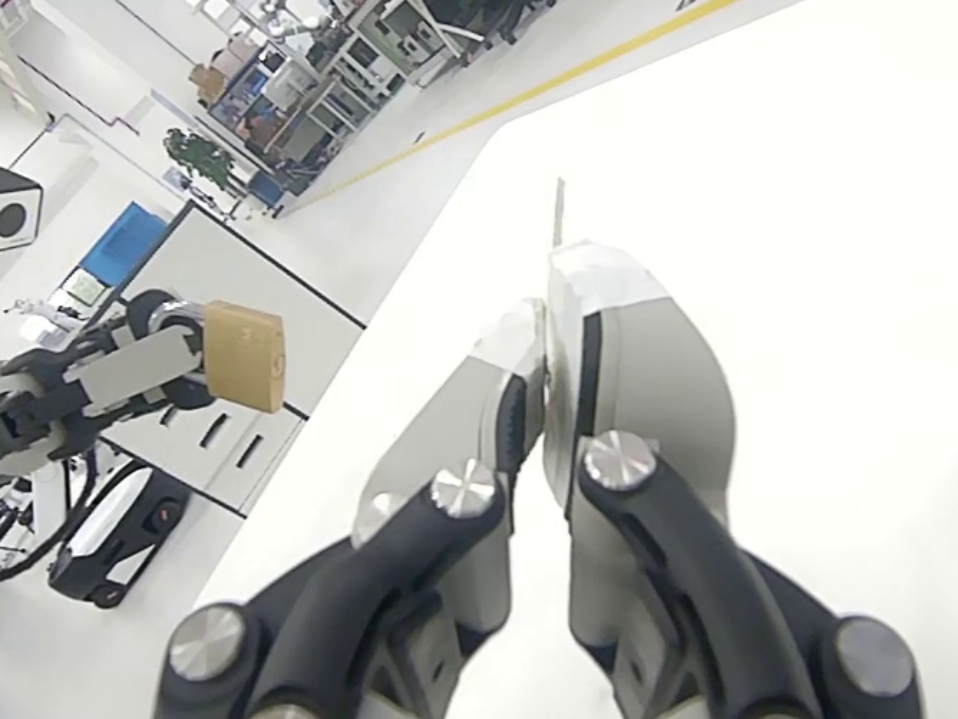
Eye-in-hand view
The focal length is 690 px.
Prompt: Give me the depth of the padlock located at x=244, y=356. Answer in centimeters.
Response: 29 centimeters.

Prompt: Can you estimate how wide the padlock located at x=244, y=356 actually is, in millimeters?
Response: 36 millimeters.

